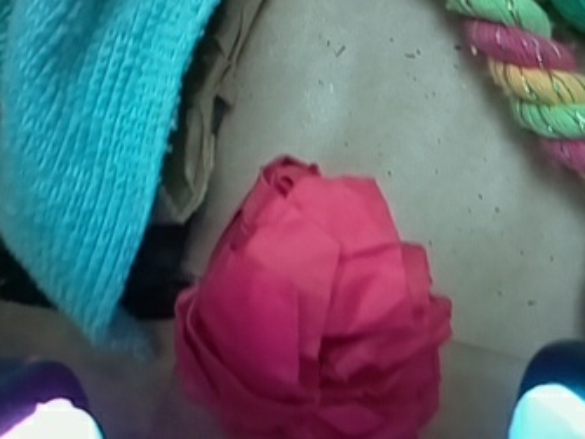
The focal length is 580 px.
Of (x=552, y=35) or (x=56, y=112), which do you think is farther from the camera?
(x=552, y=35)

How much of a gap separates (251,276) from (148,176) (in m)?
0.024

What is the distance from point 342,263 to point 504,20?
0.225 ft

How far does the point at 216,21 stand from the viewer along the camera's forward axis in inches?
5.20

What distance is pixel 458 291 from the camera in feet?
0.478

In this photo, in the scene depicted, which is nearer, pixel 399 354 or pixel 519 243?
pixel 399 354

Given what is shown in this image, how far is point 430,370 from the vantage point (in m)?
0.116

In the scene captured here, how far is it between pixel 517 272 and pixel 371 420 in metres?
0.060

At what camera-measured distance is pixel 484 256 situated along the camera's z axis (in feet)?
0.478

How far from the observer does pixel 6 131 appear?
0.088 metres

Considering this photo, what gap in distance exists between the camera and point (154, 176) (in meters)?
0.097

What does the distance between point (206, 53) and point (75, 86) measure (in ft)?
0.148

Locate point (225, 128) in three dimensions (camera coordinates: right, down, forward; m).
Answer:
(-0.017, -0.023, 0.141)

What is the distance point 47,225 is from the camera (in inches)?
3.68

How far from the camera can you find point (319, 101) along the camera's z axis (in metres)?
0.143

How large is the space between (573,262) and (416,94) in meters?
0.059

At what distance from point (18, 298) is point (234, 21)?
0.279ft

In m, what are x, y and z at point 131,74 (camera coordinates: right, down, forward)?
(-0.027, -0.024, 0.095)

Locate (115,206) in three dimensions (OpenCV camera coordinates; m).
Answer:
(-0.030, -0.002, 0.096)

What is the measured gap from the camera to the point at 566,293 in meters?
0.147
